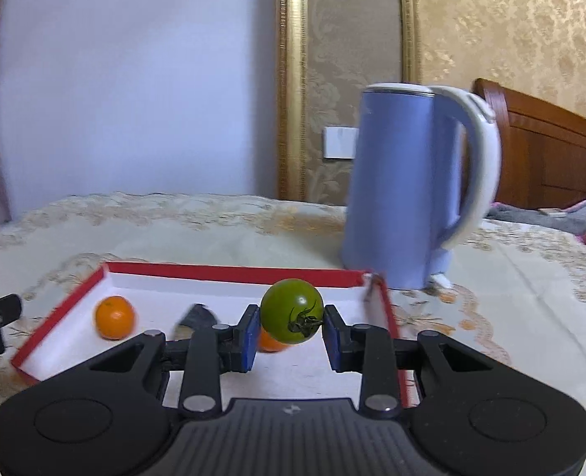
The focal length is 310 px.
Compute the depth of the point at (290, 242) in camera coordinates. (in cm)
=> 46.9 centimeters from the camera.
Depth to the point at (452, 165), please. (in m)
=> Approximately 0.295 meters.
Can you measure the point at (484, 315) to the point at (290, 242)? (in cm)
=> Around 29.2 centimeters.
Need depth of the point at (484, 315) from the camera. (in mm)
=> Roughly 292 millimeters from the viewpoint.
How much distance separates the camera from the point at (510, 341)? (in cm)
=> Approximately 24.8 centimeters.
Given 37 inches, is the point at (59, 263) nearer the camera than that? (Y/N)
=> Y
